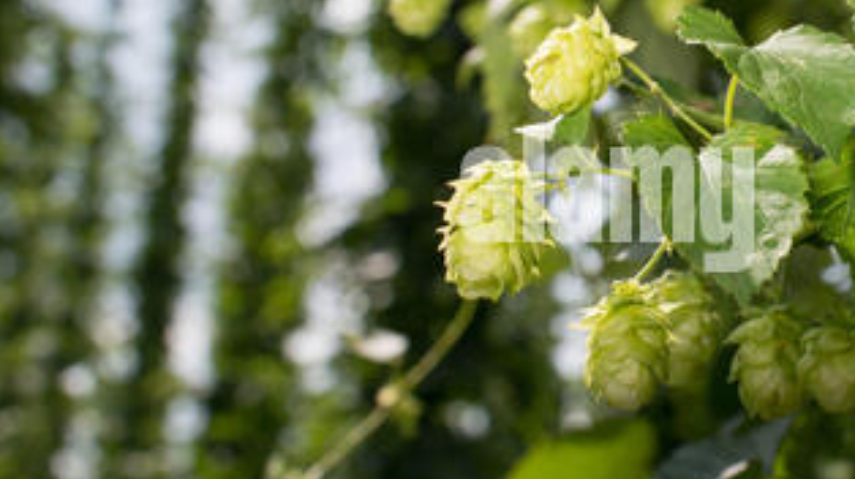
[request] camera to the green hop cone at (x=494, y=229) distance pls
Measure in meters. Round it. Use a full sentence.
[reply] The z-distance from the camera to the green hop cone at (x=494, y=229) is 0.44m.
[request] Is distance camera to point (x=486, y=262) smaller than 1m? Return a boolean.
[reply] true
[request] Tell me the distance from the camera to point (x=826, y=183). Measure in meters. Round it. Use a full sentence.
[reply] Relative to the camera, point (x=826, y=183) sits at a depth of 0.46m.
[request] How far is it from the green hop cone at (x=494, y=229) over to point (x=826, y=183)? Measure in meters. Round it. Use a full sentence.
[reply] The distance of the green hop cone at (x=494, y=229) from point (x=826, y=183) is about 0.10m.
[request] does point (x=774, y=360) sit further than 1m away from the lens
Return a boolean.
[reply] false
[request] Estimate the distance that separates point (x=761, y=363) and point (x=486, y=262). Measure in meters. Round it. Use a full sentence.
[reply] As the crow flies, point (x=761, y=363) to point (x=486, y=262) is 0.09m.
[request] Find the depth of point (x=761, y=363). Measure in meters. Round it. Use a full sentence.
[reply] The picture puts point (x=761, y=363) at a depth of 0.47m.
